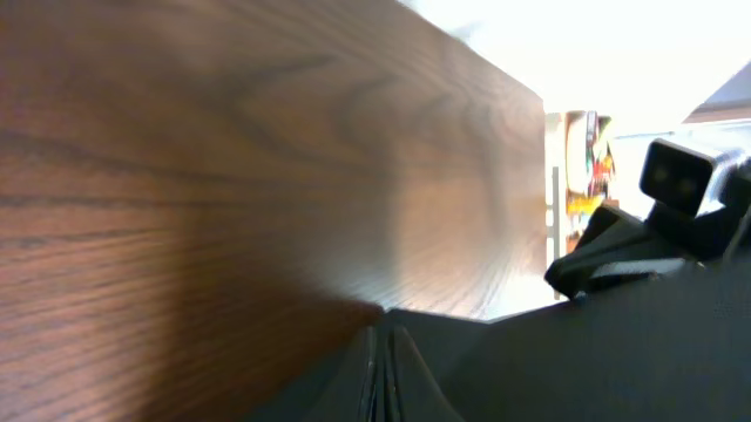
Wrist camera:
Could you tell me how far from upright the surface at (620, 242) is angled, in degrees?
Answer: 10 degrees
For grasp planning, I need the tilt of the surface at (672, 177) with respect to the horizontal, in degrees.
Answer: 49 degrees
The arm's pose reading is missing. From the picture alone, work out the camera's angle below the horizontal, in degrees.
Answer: 33 degrees
